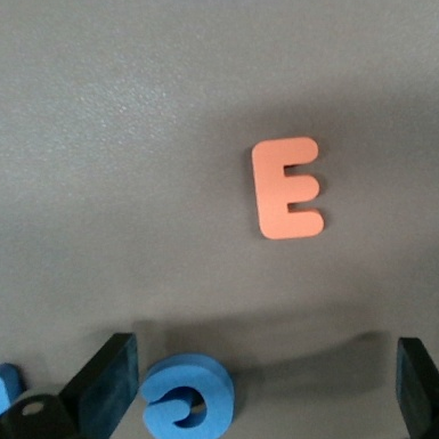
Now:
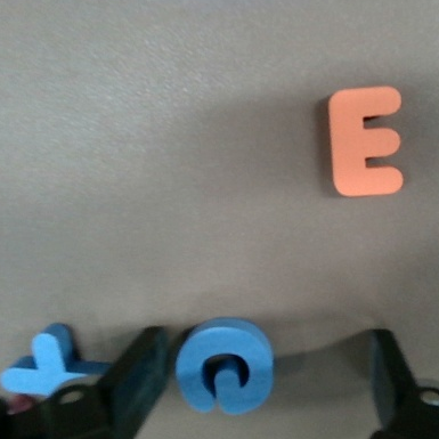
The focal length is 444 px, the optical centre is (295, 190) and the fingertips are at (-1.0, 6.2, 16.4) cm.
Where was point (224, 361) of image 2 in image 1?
[183, 395]
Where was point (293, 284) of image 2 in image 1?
[230, 320]
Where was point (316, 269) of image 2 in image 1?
[251, 306]
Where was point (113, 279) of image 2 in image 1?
[59, 321]
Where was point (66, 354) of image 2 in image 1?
[14, 393]
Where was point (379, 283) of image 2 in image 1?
[311, 318]
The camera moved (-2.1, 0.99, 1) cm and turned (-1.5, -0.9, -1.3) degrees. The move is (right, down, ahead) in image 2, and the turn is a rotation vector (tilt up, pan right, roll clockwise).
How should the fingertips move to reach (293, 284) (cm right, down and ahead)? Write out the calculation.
Match in image 1: (230, 320)
Lens distortion: small
Corrected for the turn = (230, 320) rotated by (1.5, 0.9, 1.3) degrees = (235, 306)
Parallax in x = 235 - 293 = -58 px
Pixels from centre = 235 - 295 = -60 px
Depth = (focal length * move right - pixels from centre * move ahead) / parallax = (444 * (-2.1) - (-60) * 1) / (-58) = (-932.4 - (-60)) / (-58) = -872.4 / (-58) = 15.0 cm
Right of the camera = (x - centre x) * depth / focal length = (293 - 295) * 15.0 / 444 = -0.1 cm
Down from the camera = (y - centre y) * depth / focal length = (284 - 190) * 15.0 / 444 = 3.2 cm
Offset = (right, down, depth) - fingertips = (-0.1, 3.2, 15.0) - (-1.0, 6.2, 16.4) = (0.9, -3.0, -1.4) cm
Between the fingers? no
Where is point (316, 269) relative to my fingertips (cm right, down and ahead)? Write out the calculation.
Match in image 1: (251, 306)
Lens distortion: small
Corrected for the turn = (251, 306) rotated by (1.5, 0.9, 1.3) degrees = (256, 293)
Parallax in x = 256 - 316 = -60 px
Pixels from centre = 256 - 295 = -39 px
Depth = (focal length * move right - pixels from centre * move ahead) / parallax = (444 * (-2.1) - (-39) * 1) / (-60) = (-932.4 - (-39)) / (-60) = -893.4 / (-60) = 14.9 cm
Right of the camera = (x - centre x) * depth / focal length = (316 - 295) * 14.9 / 444 = 0.7 cm
Down from the camera = (y - centre y) * depth / focal length = (269 - 190) * 14.9 / 444 = 2.7 cm
Offset = (right, down, depth) - fingertips = (0.7, 2.7, 14.9) - (-1.0, 6.2, 16.4) = (1.7, -3.5, -1.5) cm
Between the fingers? no
